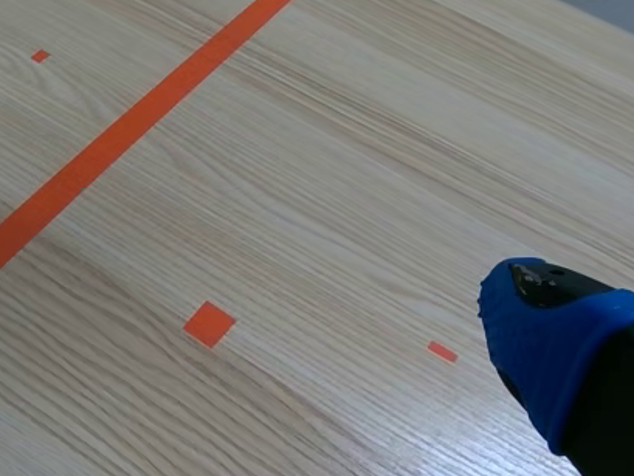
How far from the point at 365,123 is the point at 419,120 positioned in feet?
0.124

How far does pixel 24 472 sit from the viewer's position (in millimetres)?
253

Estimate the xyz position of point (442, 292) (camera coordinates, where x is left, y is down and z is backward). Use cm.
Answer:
(-6.9, 3.0, -33.8)

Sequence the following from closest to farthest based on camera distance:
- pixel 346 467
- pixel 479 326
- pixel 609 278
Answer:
pixel 346 467
pixel 479 326
pixel 609 278

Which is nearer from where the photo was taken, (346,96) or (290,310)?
(290,310)

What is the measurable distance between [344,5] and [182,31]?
12.4cm

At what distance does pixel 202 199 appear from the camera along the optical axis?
0.344 meters

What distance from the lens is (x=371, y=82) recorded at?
1.369ft

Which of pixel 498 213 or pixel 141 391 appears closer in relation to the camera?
pixel 141 391

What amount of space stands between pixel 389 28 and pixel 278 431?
1.002ft

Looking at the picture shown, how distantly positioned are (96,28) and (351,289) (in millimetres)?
247

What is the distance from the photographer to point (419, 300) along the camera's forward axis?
1.093 ft

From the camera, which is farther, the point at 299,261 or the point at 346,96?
the point at 346,96

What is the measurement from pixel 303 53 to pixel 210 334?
21.7cm

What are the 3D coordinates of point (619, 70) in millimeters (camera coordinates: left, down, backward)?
(-227, -126, -467)

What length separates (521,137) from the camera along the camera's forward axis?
413 millimetres

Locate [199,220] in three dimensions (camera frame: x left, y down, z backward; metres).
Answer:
(0.066, -0.009, -0.336)

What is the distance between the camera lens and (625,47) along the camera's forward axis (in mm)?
484

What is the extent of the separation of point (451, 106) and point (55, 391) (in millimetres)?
303

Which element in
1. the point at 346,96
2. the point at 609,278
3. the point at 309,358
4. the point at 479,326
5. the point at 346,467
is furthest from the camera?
the point at 346,96

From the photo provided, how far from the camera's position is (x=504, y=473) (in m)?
0.290

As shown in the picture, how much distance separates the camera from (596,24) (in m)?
0.495

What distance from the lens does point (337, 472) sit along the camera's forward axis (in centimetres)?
27.7
